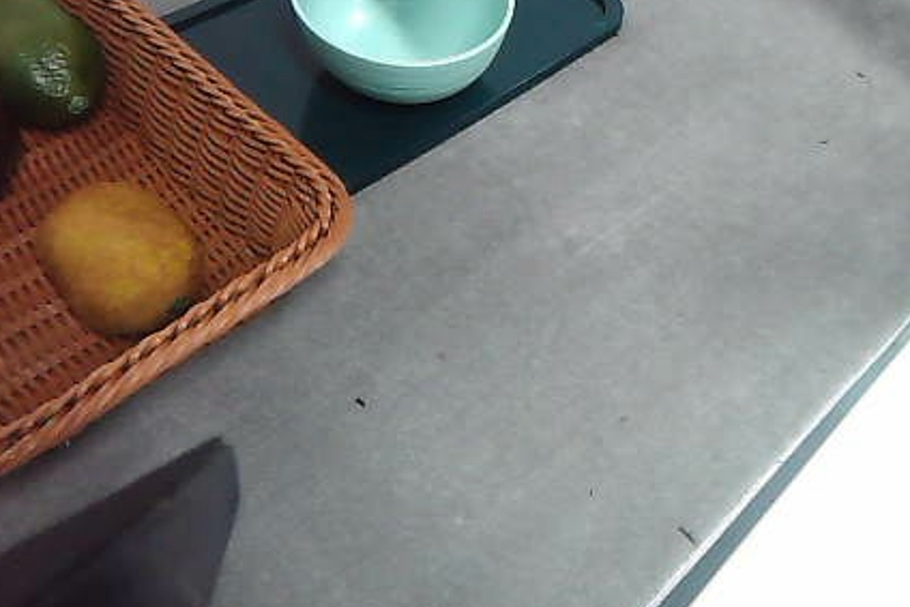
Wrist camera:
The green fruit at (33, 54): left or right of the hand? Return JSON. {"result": "left"}
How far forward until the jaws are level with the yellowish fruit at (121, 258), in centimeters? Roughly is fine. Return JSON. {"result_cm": 27}
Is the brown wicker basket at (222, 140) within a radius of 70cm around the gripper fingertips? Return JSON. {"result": true}
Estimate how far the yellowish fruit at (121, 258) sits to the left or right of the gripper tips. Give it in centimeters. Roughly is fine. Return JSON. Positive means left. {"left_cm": 20}
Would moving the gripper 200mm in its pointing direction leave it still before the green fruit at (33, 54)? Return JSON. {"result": true}
